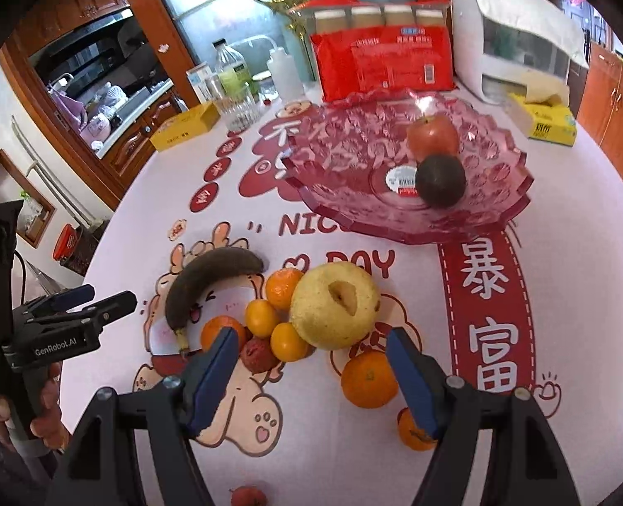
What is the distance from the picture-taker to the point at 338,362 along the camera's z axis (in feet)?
0.670

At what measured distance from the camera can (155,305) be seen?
0.287 metres

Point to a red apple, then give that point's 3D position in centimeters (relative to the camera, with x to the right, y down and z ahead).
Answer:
[431,137], at (13.9, -13.6, 24.8)

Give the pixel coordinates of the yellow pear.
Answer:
[334, 306]

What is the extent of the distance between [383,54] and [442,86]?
150 millimetres

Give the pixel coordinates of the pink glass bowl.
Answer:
(353, 152)

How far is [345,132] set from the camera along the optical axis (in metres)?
0.316

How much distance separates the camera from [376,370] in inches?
6.43

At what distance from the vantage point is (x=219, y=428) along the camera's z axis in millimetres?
190

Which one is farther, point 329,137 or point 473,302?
point 329,137

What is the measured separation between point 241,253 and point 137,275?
0.210m

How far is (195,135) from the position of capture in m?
0.524

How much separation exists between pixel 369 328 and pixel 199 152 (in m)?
0.487

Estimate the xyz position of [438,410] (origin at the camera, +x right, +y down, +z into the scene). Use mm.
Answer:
(39, 47, 59)

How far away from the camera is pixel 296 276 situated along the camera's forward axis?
0.224 m

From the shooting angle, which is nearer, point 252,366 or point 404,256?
point 252,366

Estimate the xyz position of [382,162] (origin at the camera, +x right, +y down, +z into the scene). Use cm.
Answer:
(9.6, -12.3, 31.7)

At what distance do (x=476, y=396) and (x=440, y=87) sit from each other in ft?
1.831

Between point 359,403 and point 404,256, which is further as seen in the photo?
point 404,256

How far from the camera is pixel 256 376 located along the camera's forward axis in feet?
0.699

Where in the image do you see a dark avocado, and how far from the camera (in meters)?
[439, 181], 0.216 meters
